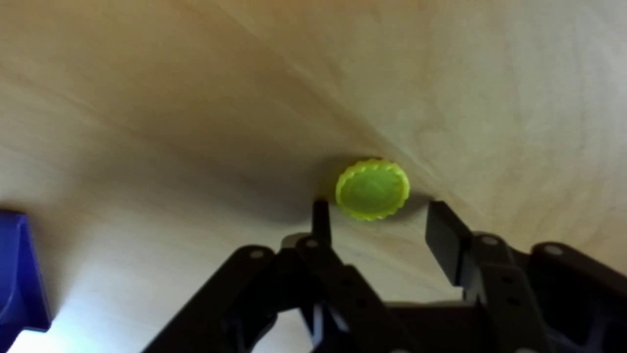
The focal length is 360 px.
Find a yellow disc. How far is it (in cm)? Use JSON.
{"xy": [372, 190], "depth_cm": 15.5}
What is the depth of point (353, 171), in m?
0.15
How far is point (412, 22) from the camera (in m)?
0.12
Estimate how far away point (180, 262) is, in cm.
19.1
